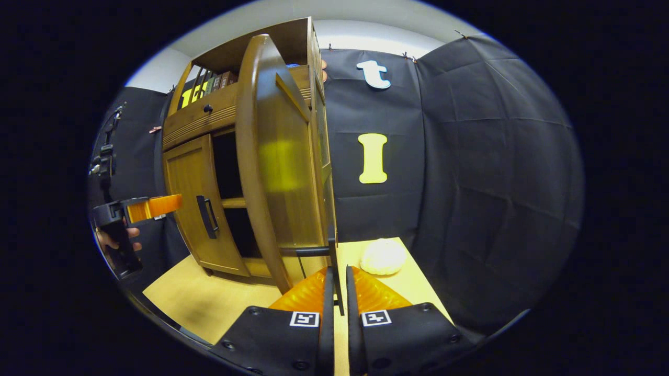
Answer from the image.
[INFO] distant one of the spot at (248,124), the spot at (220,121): the spot at (220,121)
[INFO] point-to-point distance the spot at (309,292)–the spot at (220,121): 46 cm
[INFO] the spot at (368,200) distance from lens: 103 cm
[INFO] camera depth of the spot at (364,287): 9 cm
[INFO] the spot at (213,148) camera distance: 37 cm
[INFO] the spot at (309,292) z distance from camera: 9 cm
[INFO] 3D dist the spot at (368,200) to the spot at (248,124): 99 cm
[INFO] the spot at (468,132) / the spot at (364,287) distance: 89 cm
